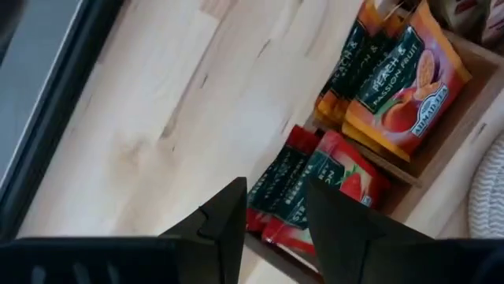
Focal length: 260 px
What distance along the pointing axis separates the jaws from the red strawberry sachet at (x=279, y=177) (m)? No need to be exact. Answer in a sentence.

Counting only the direction the gripper points, the red strawberry sachet at (x=279, y=177) is ahead of the jaw tips by 0.03 m.

